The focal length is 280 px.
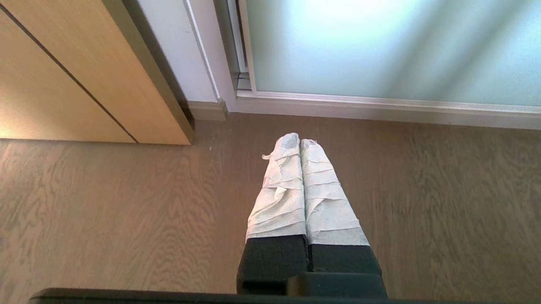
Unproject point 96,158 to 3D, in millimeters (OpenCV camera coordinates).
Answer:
(-518, 11, 810)

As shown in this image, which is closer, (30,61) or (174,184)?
(30,61)

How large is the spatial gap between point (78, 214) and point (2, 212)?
21.8 centimetres

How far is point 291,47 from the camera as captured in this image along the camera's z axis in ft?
2.10

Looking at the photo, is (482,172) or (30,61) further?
(482,172)

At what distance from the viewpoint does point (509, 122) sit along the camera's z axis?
812 millimetres

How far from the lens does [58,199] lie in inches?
29.92

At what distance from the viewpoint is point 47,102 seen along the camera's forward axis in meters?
0.62

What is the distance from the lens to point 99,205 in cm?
74.9

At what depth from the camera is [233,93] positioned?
789 mm

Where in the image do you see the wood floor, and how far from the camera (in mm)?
(106,219), 732 mm

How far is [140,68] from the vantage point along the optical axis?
0.50 metres

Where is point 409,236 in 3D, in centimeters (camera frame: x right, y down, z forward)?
(35.1, 20.9, 70.1)

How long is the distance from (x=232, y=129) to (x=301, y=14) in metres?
0.40

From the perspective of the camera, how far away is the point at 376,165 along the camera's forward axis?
30.96 inches

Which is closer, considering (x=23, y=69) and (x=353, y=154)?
(x=23, y=69)

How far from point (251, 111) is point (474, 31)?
577mm

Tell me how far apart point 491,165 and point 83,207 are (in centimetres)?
114.9
